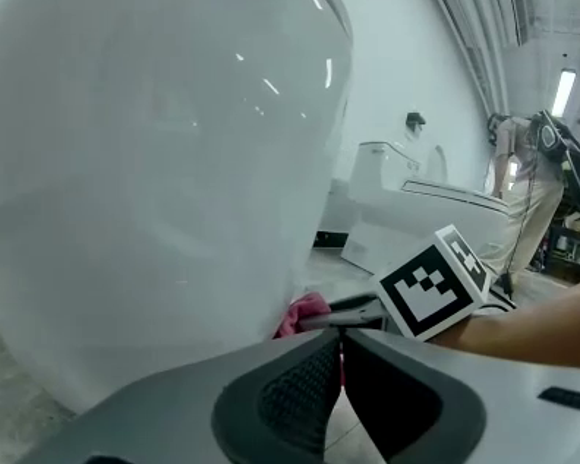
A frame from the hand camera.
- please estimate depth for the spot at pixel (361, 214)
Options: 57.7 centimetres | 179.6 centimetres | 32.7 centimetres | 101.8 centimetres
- 101.8 centimetres
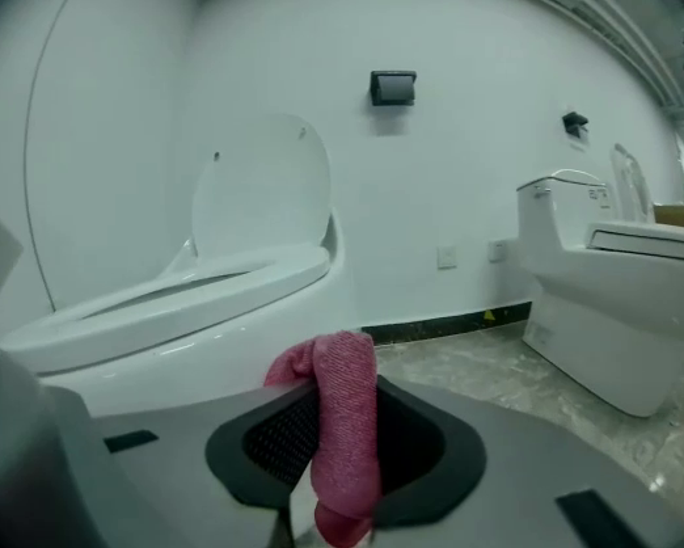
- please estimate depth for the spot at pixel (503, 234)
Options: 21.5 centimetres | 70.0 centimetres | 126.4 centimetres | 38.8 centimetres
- 70.0 centimetres
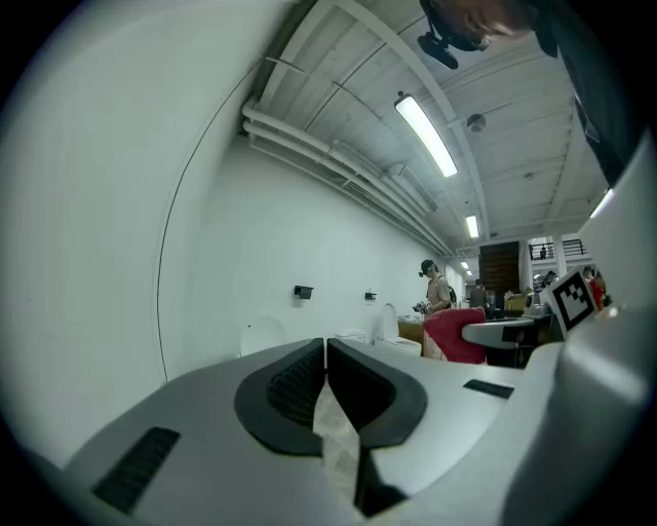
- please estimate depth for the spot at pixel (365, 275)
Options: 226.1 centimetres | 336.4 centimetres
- 226.1 centimetres
